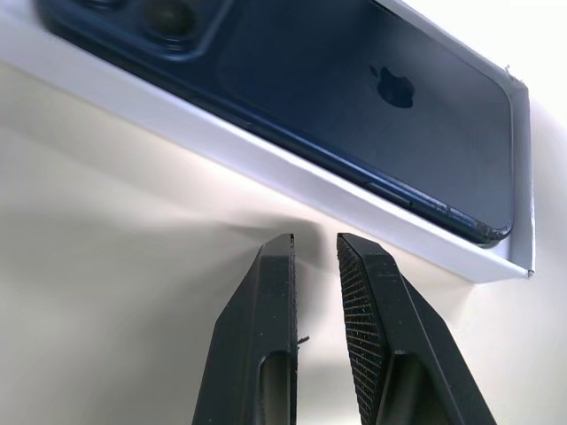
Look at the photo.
does the camera sit more than 20 centimetres from the matt white card box located at column 292, row 177
Answer yes or no.

no

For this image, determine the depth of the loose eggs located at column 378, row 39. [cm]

I can't find the loose eggs in this picture.

How far do you reckon point column 259, row 181 is from point column 171, row 119, in cm?

about 3.1 centimetres

